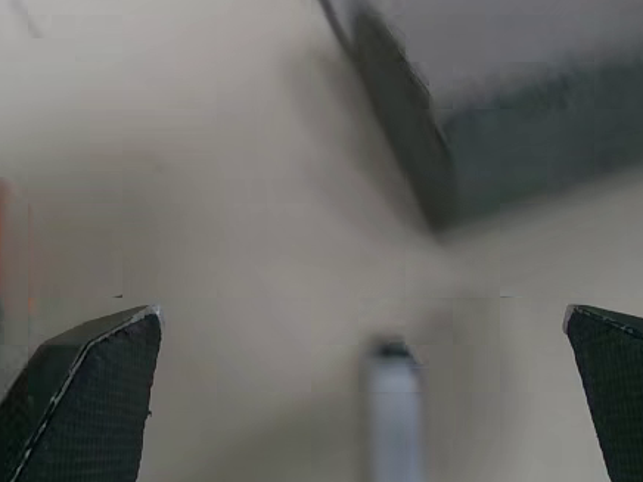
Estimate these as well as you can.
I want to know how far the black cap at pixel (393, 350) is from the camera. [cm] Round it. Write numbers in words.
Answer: twelve centimetres
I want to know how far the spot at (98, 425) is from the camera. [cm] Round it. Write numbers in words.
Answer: seven centimetres
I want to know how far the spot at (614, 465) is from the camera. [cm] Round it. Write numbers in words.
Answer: nine centimetres
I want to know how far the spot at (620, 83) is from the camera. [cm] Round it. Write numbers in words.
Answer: eleven centimetres
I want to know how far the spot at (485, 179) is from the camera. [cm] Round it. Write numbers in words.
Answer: twelve centimetres
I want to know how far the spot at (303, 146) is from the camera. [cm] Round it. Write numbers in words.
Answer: fourteen centimetres
